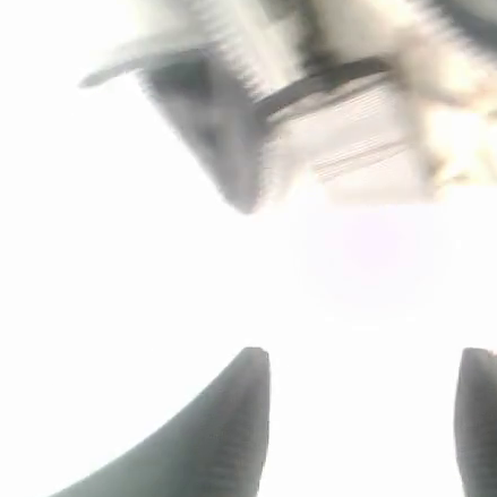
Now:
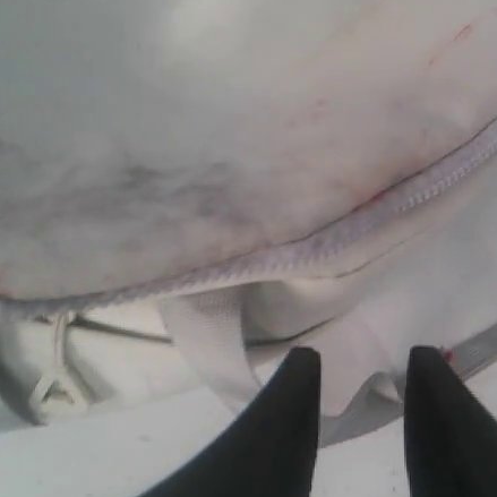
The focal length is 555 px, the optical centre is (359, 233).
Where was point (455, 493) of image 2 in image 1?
on the gripper
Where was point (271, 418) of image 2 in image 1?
on the gripper
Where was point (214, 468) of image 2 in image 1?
on the gripper
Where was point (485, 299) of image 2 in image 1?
out of view
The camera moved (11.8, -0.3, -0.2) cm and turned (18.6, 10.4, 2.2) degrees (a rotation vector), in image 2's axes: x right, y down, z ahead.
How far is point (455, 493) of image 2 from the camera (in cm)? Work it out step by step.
Match in image 1: it moves with the camera, so can't triangulate
Estimated depth: about 7.6 cm
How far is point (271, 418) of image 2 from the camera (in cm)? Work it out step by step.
Match in image 1: it moves with the camera, so can't triangulate
Estimated depth: about 8.5 cm
